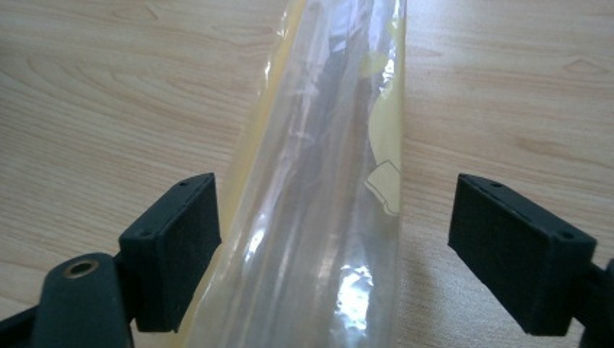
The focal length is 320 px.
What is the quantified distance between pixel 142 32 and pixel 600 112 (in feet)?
0.814

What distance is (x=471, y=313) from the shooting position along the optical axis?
0.353 feet

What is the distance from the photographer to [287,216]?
0.407 feet

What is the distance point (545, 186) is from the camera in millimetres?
131

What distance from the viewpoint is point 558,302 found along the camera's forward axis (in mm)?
64

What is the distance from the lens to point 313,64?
168 mm

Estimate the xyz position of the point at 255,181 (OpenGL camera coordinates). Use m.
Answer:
(-0.022, -0.004, -0.134)

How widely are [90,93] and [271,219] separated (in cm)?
12.3

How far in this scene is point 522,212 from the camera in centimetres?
7.0

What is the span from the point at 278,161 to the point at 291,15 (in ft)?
0.353

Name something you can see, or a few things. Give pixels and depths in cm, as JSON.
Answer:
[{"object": "packet", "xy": [326, 145], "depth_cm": 14.0}]

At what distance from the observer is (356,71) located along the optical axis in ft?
0.538

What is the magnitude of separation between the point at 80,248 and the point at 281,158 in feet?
0.285

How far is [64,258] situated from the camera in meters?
0.121

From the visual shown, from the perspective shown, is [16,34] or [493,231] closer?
[493,231]

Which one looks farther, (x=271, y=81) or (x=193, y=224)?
(x=271, y=81)

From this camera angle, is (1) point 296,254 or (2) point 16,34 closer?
(1) point 296,254

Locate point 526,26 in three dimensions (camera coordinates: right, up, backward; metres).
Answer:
(0.128, 0.085, -0.182)
